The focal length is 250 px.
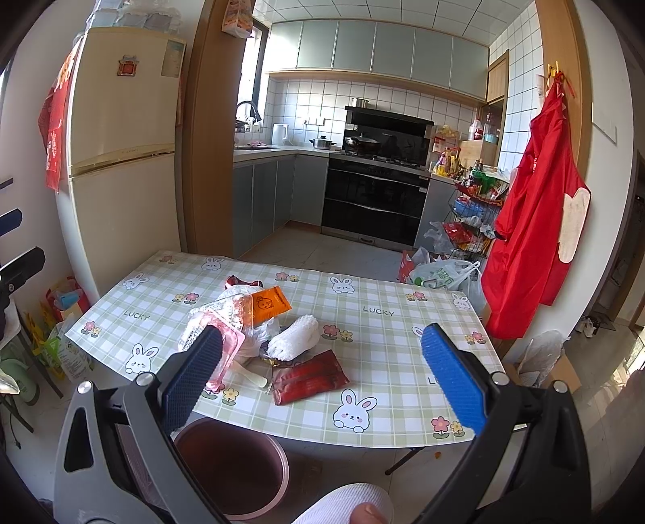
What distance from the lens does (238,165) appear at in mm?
1364

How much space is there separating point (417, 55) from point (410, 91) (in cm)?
48.0

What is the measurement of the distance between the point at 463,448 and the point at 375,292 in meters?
0.801

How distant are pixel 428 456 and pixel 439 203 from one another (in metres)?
1.883

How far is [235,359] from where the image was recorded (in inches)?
18.25

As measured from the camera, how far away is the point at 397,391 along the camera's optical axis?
1.513 ft

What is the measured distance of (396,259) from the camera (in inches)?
84.68

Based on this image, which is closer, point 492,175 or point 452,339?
point 452,339

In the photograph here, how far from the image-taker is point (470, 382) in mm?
69

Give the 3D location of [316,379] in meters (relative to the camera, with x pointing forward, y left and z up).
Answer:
(0.446, 0.012, -0.238)

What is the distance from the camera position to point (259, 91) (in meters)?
2.285

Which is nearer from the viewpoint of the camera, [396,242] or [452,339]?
[452,339]

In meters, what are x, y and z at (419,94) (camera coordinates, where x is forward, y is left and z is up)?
(2.068, -1.024, 1.744)

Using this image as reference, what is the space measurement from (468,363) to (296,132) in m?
2.977

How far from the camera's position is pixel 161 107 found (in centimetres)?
66.0

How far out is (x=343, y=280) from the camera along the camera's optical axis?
83.7 centimetres

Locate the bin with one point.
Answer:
(232, 464)

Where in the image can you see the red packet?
(308,381)

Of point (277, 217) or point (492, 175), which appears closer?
point (492, 175)
